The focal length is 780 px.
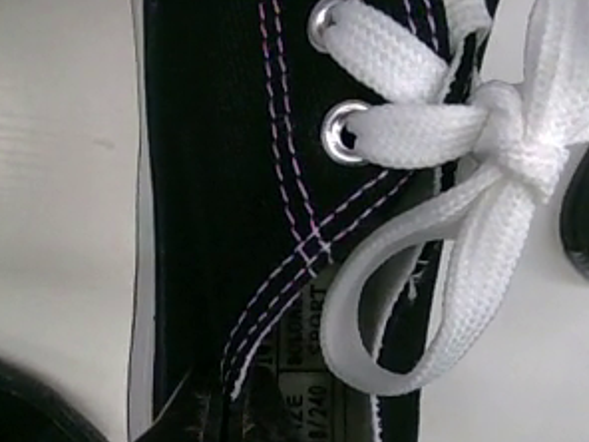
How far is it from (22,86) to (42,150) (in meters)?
0.026

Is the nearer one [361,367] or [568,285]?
[361,367]

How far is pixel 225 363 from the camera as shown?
0.133 meters

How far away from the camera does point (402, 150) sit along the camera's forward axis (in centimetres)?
12.2

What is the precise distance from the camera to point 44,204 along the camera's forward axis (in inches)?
12.51

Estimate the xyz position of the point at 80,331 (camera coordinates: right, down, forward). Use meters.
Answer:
(-0.090, 0.047, 0.322)

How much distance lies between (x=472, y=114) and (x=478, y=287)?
0.084ft

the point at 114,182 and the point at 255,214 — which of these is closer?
the point at 255,214

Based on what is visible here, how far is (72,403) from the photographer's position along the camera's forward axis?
0.321 metres

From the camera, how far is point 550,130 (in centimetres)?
11.1

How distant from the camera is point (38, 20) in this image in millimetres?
317

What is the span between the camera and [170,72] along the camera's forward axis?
136 mm

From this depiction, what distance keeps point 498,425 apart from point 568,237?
0.100 meters

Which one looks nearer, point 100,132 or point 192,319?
point 192,319

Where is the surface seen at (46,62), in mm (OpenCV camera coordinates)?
(-100, -64, 318)

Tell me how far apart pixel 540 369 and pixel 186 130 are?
1.028 ft

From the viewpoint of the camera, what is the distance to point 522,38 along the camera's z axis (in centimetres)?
39.0

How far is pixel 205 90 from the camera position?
13.5 centimetres

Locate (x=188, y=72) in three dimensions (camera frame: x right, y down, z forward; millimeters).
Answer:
(-18, -25, 136)

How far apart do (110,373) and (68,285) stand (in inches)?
1.63

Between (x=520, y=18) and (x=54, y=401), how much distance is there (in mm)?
279

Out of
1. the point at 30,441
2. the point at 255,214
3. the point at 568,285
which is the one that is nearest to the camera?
the point at 255,214

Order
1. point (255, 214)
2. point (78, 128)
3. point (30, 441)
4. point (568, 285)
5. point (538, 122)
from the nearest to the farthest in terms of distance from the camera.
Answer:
point (538, 122) < point (255, 214) < point (30, 441) < point (78, 128) < point (568, 285)
